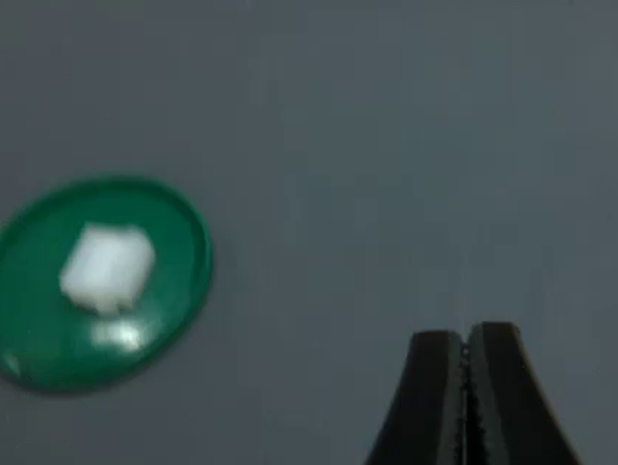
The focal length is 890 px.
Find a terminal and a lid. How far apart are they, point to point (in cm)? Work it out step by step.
Terminal: pixel (106, 269), depth ≈ 31.6 cm
Lid: pixel (43, 335), depth ≈ 31.9 cm
Difference across the image ≈ 3.3 cm
Depth difference = 31.9 - 31.6 = 0.3 cm
Straight-line distance = sqrt(difference across the image^2 + depth difference^2) = sqrt(3.3^2 + 0.3^2) = 3.3 cm
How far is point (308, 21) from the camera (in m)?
0.404
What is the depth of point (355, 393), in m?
0.300
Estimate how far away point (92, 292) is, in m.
0.313
